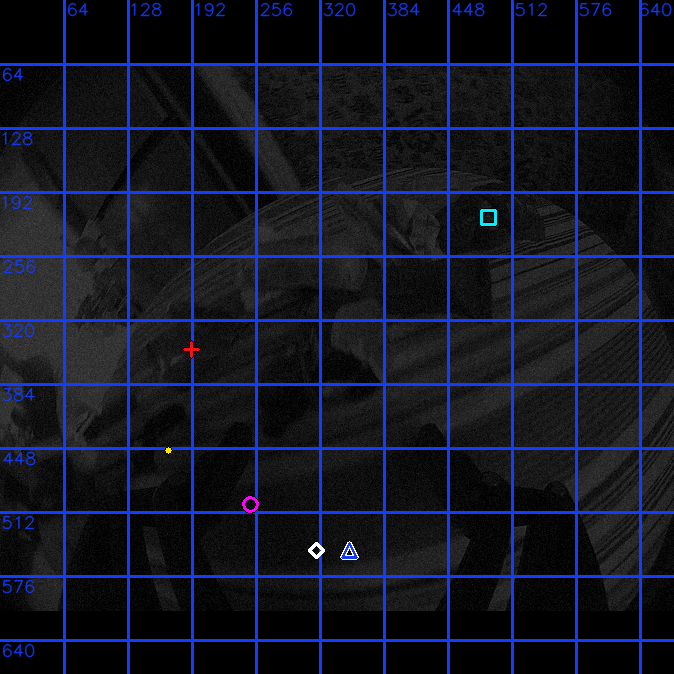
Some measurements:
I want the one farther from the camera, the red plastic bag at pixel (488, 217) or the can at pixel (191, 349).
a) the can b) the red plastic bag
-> a
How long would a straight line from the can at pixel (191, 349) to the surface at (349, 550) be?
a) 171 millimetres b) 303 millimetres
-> a
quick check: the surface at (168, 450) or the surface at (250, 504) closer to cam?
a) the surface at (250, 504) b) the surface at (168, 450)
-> a
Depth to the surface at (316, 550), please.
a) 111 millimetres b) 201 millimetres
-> a
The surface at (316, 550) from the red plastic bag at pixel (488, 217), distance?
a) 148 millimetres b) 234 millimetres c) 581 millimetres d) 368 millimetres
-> b
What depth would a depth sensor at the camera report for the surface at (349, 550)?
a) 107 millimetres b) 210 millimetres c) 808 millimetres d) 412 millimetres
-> a
